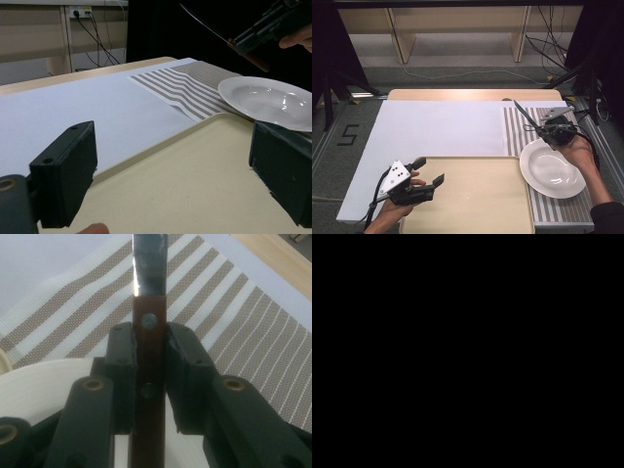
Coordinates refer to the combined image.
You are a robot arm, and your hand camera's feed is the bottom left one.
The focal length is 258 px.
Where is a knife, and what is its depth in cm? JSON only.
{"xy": [149, 338], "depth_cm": 8.9}
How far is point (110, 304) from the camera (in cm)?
24.2
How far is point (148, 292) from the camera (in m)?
0.089
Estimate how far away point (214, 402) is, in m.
0.065
